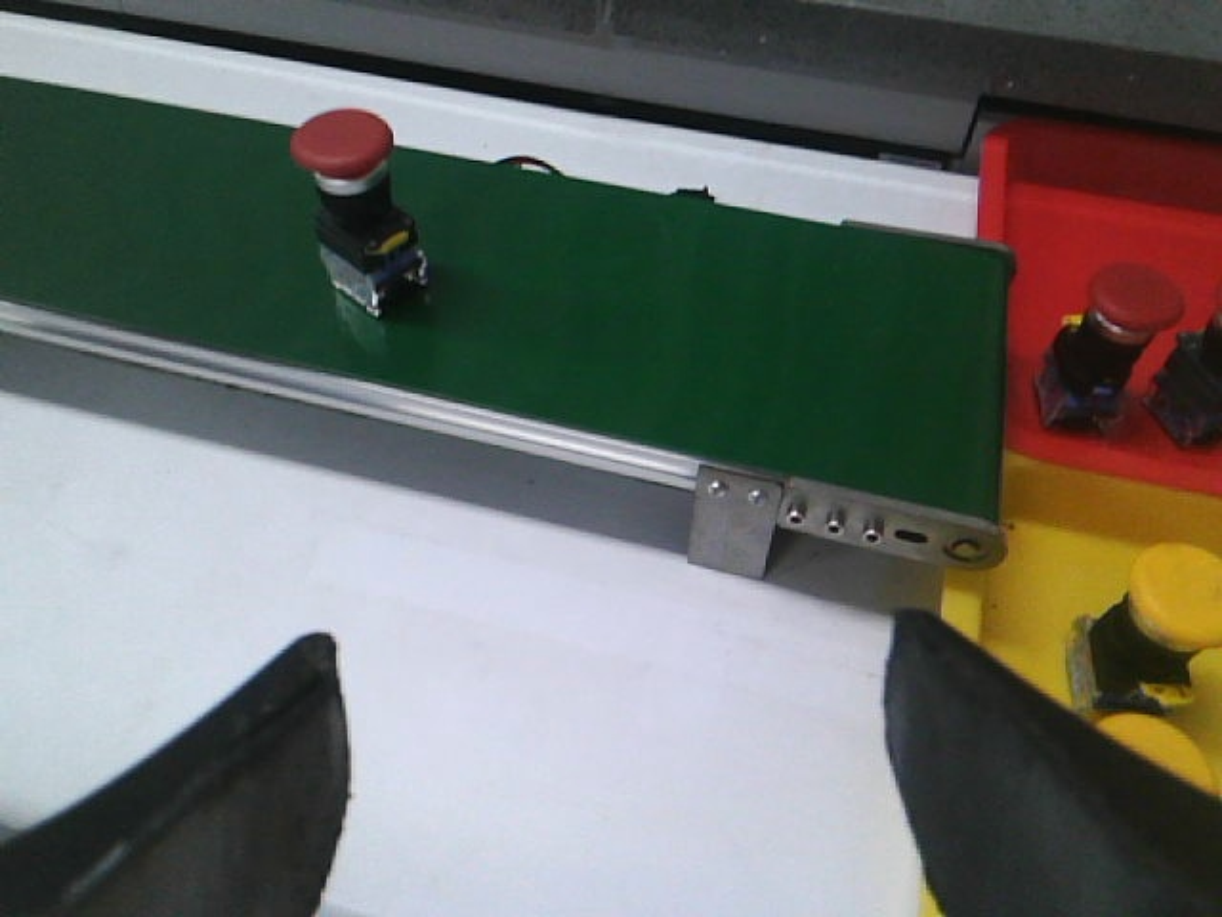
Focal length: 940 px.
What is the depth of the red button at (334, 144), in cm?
35.4
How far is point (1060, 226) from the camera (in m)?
0.539
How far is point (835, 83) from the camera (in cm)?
55.8
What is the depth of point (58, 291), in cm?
41.7
